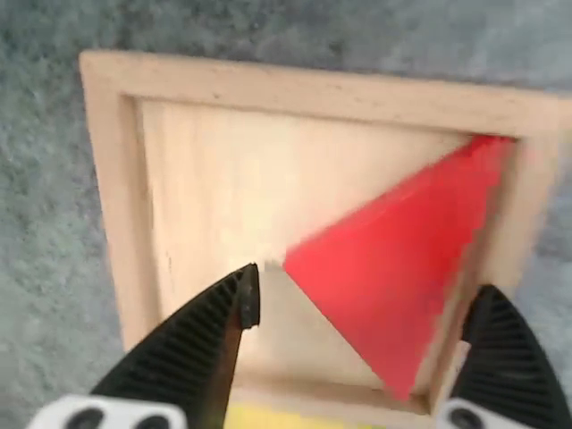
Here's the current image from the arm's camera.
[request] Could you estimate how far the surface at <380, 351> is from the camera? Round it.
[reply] 12 cm
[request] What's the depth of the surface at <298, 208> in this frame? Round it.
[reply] 12 cm
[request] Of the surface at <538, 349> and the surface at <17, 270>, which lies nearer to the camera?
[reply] the surface at <538, 349>
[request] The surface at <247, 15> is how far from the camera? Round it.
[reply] 10 cm
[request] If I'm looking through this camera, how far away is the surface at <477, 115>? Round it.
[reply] 10 cm
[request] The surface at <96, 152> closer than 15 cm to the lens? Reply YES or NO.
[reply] YES
